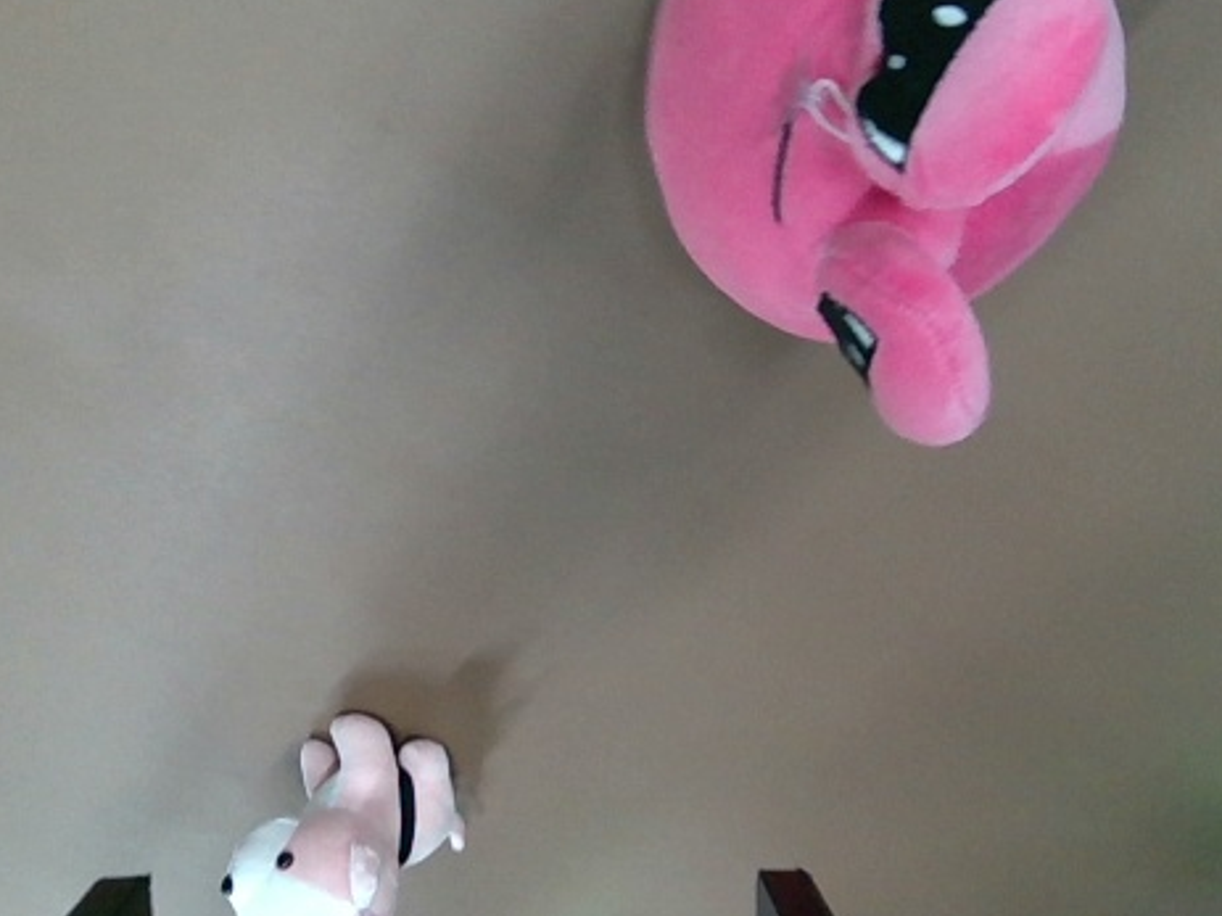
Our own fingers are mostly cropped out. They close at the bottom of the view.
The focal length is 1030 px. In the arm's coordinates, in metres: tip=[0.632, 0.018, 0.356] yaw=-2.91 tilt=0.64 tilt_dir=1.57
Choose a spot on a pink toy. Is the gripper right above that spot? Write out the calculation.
Pink toy: at (882, 83)
Spot straight below the gripper: (634, 89)
Offset right in the picture ≈ 0.069 m
Offset up in the picture ≈ 0.067 m
Picture right, in the arm's axes = (cos(yaw), sin(yaw)) = (cos(-2.91), sin(-2.91)) = (-0.973, -0.230)
Picture up, in the arm's axes = (-sin(yaw), cos(yaw)) = (0.230, -0.973)
Move = offset right × picture right + offset up × picture up = 0.069 × (-0.973, -0.230) + 0.067 × (0.230, -0.973) = (-0.052, -0.081) m
Goal = tip + move = (0.632, 0.018) + (-0.052, -0.081) = (0.580, -0.063) m
Distance to move = √((-0.052)² + (-0.081)²) = 0.096 m
Lined up (within 0.02 m)? 0.096 ≥ 0.02, so no
